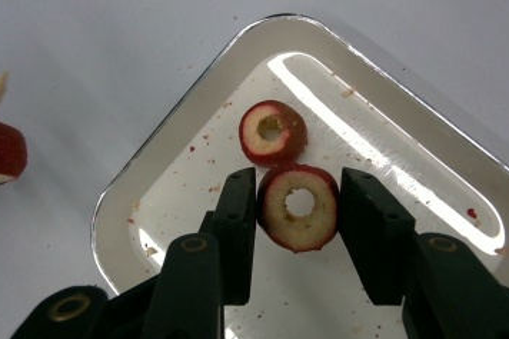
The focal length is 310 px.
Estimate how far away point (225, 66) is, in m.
0.14
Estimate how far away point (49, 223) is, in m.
0.18
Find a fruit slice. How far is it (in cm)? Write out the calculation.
Location: (302, 232)
Opposite edges: (295, 252), (299, 165)
Size in pixels = √((299 − 295)² + (252 − 165)²) = 87 px
Real size ≈ 2.4 cm
Distance from the camera = focal length × real size / size in pixels = 310 × 2.4 / 87 = 8.6 cm
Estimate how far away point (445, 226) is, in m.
0.12
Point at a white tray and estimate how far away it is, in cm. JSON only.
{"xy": [379, 132], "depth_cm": 13.3}
